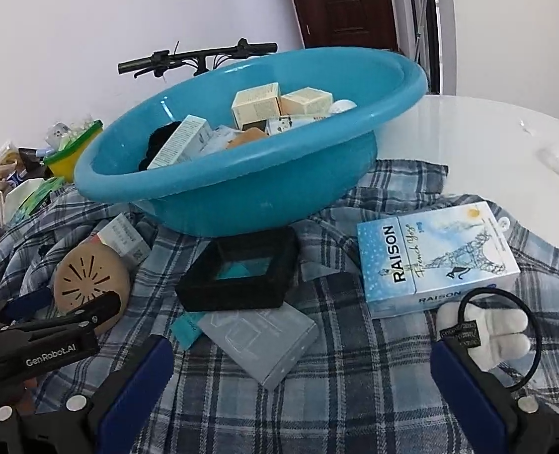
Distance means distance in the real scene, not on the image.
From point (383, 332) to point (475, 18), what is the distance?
1498mm

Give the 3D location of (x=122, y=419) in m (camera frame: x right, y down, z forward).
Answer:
(-0.045, 0.052, 0.064)

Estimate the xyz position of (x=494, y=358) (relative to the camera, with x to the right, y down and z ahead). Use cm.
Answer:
(10.3, 6.2, 11.1)

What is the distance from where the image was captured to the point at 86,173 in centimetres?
20.8

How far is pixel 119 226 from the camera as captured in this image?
0.279 meters

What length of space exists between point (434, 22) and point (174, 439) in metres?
2.633

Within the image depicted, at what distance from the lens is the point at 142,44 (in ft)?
3.312

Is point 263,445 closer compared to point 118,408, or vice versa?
point 118,408

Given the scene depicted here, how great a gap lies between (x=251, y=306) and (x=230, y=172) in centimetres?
8.0

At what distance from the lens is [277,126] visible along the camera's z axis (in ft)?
0.977

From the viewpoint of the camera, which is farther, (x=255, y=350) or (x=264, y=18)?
(x=264, y=18)

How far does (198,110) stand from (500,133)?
1.312 ft

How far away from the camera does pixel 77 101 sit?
2.502 ft

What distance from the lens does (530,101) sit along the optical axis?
1077 mm

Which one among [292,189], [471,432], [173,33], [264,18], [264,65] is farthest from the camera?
[264,18]

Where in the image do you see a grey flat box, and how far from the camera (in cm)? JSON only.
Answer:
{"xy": [261, 340], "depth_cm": 16.3}

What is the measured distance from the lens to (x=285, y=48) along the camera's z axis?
284.0 cm

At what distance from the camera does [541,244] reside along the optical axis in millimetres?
169

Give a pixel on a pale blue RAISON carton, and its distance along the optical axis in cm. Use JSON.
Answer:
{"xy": [435, 261], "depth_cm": 14.7}
